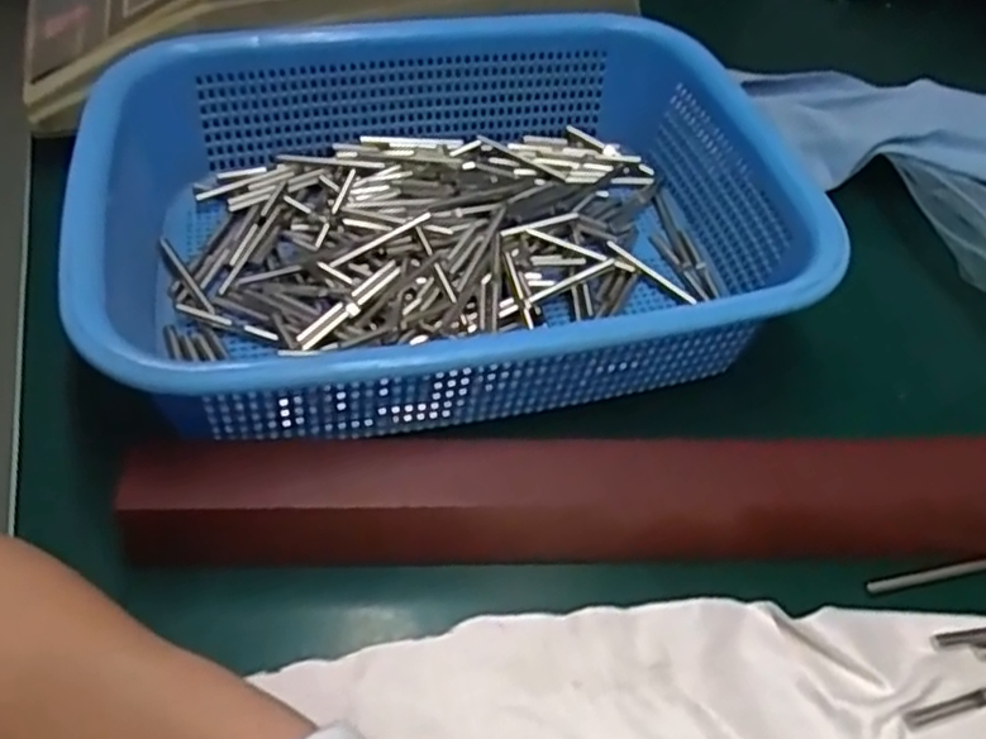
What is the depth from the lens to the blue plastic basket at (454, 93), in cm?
35.9
